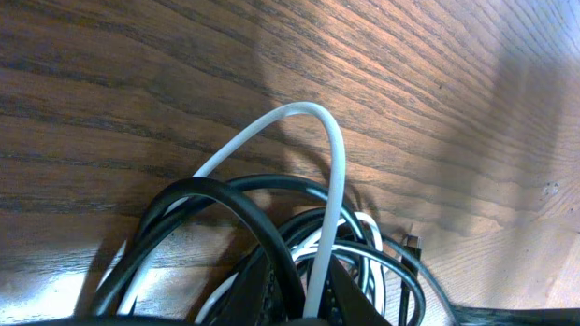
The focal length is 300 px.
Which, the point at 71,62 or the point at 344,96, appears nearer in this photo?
the point at 71,62

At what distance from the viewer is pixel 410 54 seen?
135 mm

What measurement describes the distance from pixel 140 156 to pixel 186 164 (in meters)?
0.013

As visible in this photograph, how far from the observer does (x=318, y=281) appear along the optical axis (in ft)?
0.234

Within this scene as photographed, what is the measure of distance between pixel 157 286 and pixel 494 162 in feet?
0.838

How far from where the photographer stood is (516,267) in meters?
0.415

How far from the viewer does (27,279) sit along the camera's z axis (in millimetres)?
74

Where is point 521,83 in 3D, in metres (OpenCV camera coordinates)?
(0.176, -0.060, 0.226)

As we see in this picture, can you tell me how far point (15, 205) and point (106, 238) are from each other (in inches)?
0.84

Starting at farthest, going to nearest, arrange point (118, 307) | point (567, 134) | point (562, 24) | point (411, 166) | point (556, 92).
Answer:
point (567, 134) → point (556, 92) → point (562, 24) → point (411, 166) → point (118, 307)

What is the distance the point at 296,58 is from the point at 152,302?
9.1 cm

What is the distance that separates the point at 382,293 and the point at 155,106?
13.8 centimetres

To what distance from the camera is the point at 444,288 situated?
262 mm

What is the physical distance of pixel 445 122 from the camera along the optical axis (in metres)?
0.173

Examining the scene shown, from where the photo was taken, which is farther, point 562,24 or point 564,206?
point 564,206

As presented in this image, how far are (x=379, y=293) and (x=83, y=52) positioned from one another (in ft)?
0.502

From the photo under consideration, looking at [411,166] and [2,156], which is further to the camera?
[411,166]

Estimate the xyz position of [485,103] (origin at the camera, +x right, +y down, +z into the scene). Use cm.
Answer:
(12.9, -4.0, 19.7)

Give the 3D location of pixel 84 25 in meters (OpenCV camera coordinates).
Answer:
(-0.045, -0.030, 0.066)

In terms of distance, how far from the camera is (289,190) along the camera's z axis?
116 mm

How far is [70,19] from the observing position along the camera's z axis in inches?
2.52

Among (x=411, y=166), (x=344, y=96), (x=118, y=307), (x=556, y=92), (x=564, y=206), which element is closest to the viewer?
(x=118, y=307)

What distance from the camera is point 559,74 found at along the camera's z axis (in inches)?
10.81
